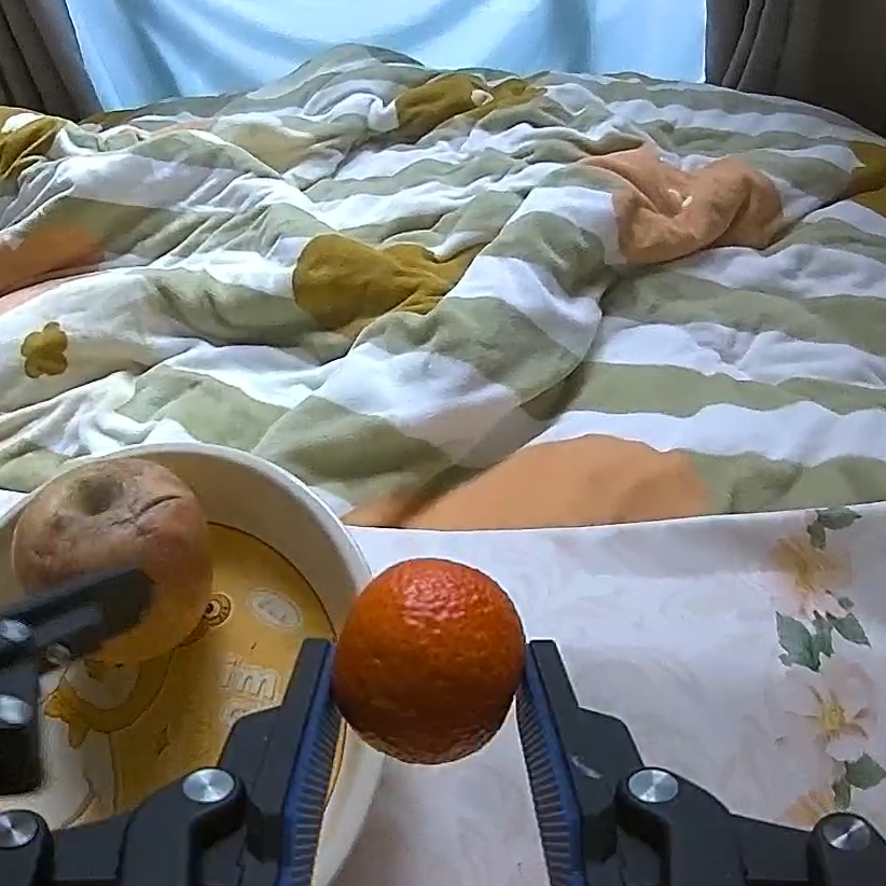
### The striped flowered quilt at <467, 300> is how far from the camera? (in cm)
About 50.1 cm

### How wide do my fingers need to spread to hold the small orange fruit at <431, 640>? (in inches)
About 1.2 in

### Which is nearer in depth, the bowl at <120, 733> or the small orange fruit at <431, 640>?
The small orange fruit

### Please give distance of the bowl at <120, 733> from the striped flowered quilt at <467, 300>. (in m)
About 0.402 m

